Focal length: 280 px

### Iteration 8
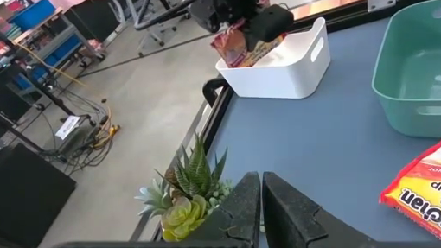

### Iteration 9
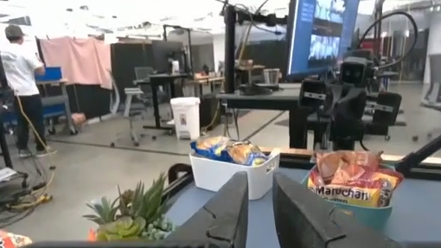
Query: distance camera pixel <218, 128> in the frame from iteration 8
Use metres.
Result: ~0.56 m.
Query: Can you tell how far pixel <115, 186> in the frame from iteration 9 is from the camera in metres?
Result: ~2.76 m.
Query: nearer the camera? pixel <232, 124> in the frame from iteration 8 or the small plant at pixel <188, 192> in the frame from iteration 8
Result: The small plant at pixel <188, 192> in the frame from iteration 8.
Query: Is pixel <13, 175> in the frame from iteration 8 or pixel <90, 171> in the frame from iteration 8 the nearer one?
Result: Pixel <13, 175> in the frame from iteration 8.
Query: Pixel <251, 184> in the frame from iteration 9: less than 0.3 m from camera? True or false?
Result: False.
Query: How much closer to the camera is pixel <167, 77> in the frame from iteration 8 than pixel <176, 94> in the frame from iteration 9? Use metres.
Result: 2.00 m.
